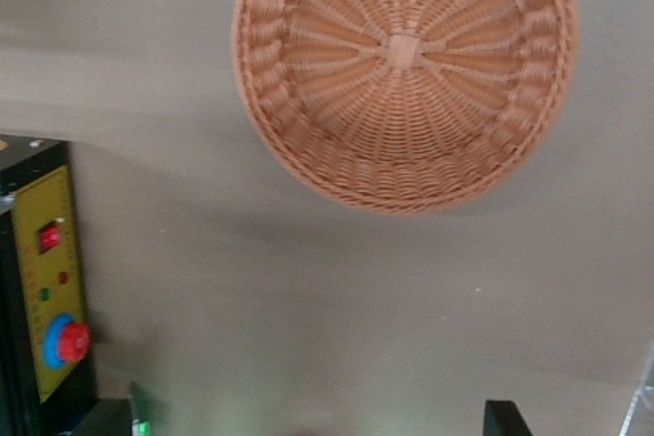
Tool tip moves 30 centimetres along its heading. Still short of the basket at (407, 36) afterwards?
(a) No (b) Yes
Answer:
b
Must the jaws be moved left so they line up with the basket at (407, 36)?
(a) Yes (b) No
Answer:
b
